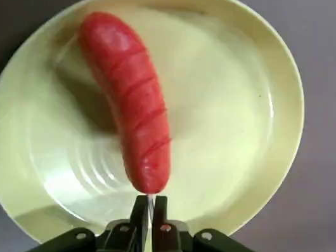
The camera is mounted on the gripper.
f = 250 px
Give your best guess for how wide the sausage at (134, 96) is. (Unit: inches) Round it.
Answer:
1
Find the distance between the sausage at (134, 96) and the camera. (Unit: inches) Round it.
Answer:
4
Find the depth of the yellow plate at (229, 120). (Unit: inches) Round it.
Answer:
7
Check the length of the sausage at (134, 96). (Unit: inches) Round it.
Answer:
4
